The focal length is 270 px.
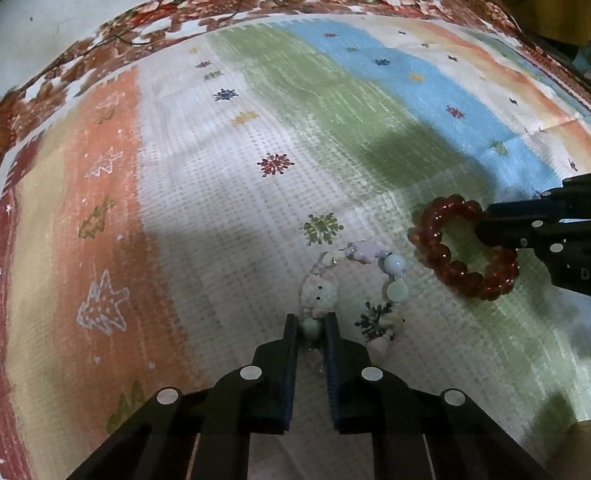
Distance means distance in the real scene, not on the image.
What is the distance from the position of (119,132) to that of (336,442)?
0.975 feet

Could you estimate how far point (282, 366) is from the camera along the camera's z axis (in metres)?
0.08

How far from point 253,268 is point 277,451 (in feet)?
0.29

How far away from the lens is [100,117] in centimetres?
23.3

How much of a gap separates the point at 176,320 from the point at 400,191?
0.486 feet

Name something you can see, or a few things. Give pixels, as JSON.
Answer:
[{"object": "pastel bracelet", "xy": [351, 292]}]

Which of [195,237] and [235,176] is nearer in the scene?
[195,237]

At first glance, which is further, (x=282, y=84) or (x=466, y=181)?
(x=282, y=84)

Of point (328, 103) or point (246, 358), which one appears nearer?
point (246, 358)

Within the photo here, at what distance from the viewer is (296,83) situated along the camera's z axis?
23.0 cm

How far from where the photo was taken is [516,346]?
0.338 ft

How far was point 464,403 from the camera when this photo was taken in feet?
0.18

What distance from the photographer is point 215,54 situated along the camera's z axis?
0.937 feet

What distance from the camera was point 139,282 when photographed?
13.1 cm

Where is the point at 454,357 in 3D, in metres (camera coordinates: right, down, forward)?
(0.077, 0.056, 0.105)

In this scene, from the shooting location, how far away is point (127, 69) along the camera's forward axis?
30.5cm

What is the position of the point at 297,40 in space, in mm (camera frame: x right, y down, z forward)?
(-1, -281, 301)

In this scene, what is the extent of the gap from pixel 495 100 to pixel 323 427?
0.37m
